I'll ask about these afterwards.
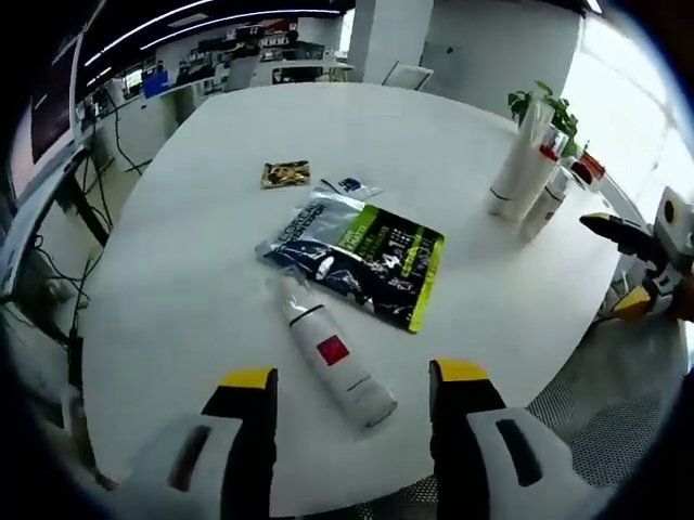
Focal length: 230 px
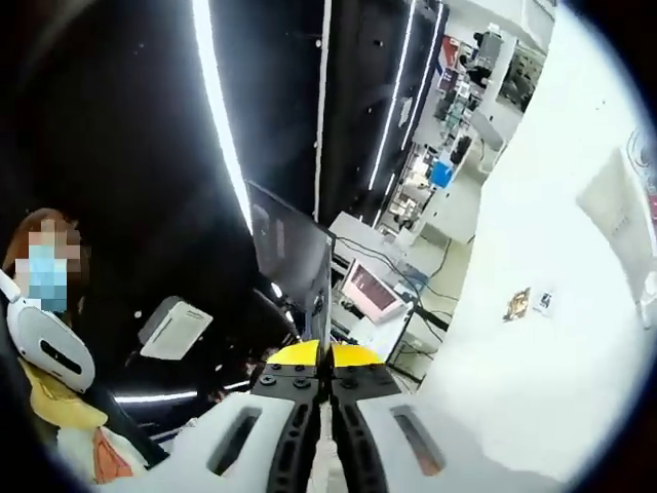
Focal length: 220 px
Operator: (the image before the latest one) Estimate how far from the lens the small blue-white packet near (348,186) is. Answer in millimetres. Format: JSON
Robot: {"result_mm": 280}
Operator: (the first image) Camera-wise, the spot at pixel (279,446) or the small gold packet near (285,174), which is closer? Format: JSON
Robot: {"result": "spot at pixel (279,446)"}
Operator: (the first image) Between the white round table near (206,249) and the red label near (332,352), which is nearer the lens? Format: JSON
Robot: {"result": "red label"}
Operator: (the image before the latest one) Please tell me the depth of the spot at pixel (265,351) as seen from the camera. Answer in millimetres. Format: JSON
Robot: {"result_mm": 152}
